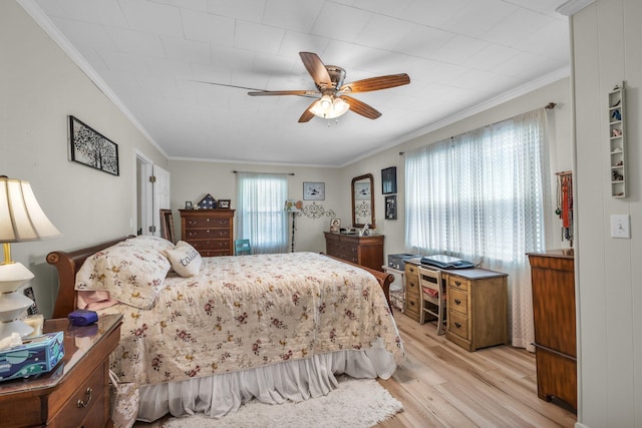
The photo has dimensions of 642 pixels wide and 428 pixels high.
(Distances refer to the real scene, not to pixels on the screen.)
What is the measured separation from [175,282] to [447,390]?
2.18m

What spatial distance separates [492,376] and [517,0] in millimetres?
2607

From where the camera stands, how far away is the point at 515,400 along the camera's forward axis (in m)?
1.99

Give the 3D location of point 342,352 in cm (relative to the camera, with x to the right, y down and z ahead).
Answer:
(17, 112, 232)

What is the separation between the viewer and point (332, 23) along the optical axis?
5.75 feet

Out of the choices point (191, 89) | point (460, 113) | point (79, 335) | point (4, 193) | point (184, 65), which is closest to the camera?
point (4, 193)

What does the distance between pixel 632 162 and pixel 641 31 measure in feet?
2.01

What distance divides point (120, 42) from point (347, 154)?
163 inches

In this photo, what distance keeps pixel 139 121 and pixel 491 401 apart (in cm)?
443

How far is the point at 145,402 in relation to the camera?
186 centimetres

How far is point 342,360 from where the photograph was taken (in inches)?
91.4

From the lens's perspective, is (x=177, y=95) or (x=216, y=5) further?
(x=177, y=95)

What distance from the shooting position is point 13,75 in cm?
143

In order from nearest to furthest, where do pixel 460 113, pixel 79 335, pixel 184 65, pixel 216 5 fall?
pixel 79 335 < pixel 216 5 < pixel 184 65 < pixel 460 113

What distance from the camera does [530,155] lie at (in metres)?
2.68

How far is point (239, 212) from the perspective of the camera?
592 centimetres

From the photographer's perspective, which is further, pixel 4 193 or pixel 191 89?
pixel 191 89

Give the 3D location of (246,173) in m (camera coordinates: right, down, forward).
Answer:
(-1.55, -0.83, 5.98)

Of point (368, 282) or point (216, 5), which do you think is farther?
point (368, 282)

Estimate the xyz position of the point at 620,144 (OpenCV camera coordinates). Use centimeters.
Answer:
(151, -35, 145)

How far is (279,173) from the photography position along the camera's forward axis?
6238mm

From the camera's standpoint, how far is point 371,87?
211 cm

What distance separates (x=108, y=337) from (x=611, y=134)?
2664 millimetres
